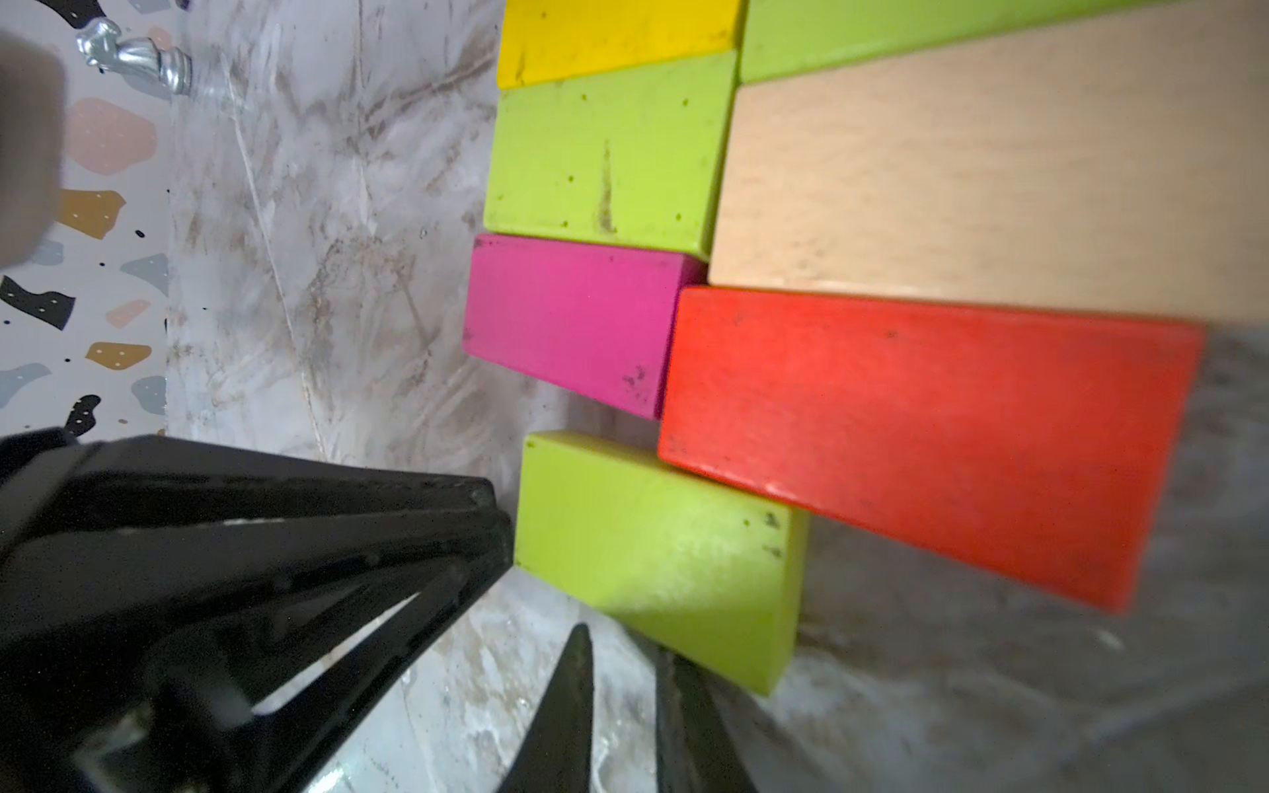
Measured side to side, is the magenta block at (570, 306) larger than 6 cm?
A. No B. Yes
A
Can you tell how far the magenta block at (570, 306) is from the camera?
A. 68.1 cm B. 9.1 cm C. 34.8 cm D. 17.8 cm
B
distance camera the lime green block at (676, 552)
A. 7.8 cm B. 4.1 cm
A
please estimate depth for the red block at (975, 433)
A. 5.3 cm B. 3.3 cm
A
